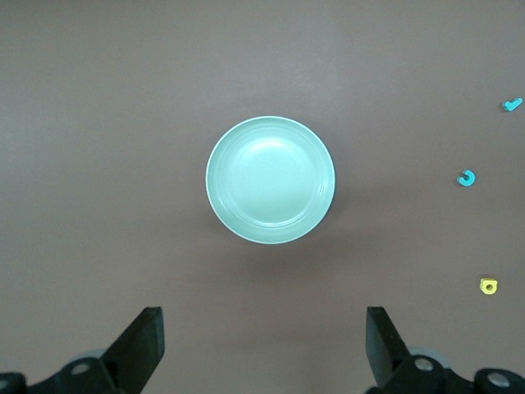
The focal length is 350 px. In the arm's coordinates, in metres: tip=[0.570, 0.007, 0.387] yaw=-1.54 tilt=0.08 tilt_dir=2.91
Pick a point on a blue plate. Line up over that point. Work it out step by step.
Blue plate: at (270, 173)
Where the gripper would land: (286, 181)
Gap right in the picture ≈ -0.026 m
Gap up in the picture ≈ 0.014 m
Picture right, in the arm's axes = (cos(yaw), sin(yaw)) = (cos(-1.54), sin(-1.54)) = (0.031, -1.000)
Picture up, in the arm's axes = (-sin(yaw), cos(yaw)) = (1.000, 0.031)
Move = gap right * picture right + gap up * picture up = -0.026 * (0.031, -1.000) + 0.014 * (1.000, 0.031) = (0.013, 0.026) m
New position = tip + move = (0.570, 0.007) + (0.013, 0.026) = (0.583, 0.033) m
Distance to move = sqrt(0.013^2 + 0.026^2) = 0.029 m
Lined up before the move (within 0.02 m)? 0.029 >= 0.02, so no
